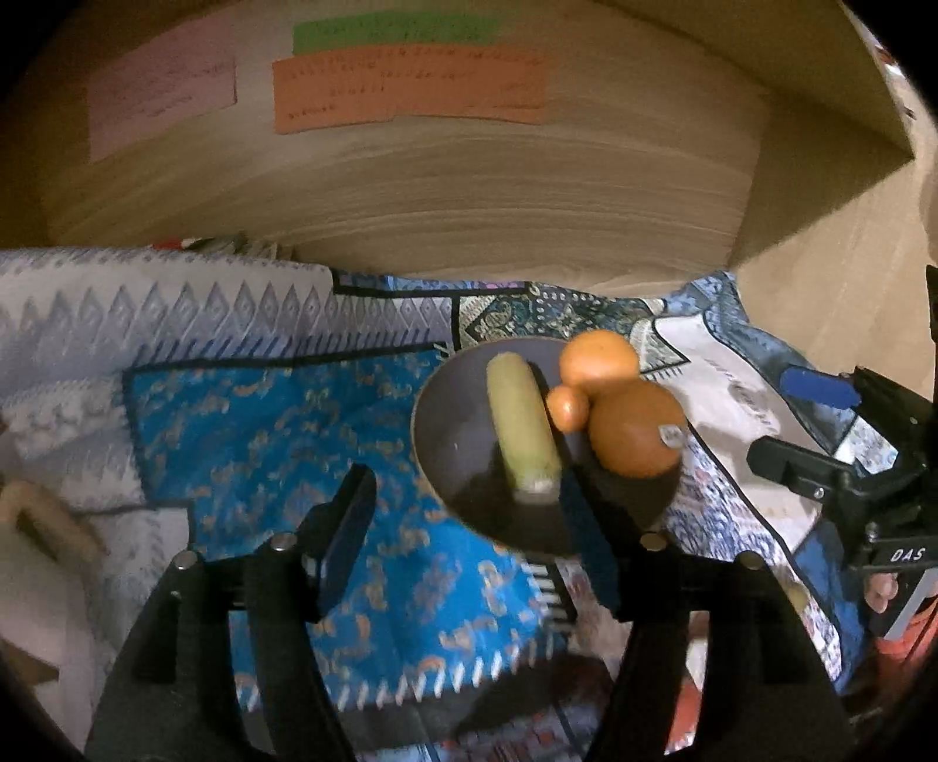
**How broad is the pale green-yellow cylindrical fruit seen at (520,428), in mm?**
34 mm

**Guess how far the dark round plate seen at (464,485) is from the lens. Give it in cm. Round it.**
22 cm

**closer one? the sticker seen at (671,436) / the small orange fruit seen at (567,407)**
The sticker

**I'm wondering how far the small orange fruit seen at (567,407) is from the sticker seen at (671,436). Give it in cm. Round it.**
7 cm

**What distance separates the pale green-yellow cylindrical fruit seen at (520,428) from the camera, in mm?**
215 mm

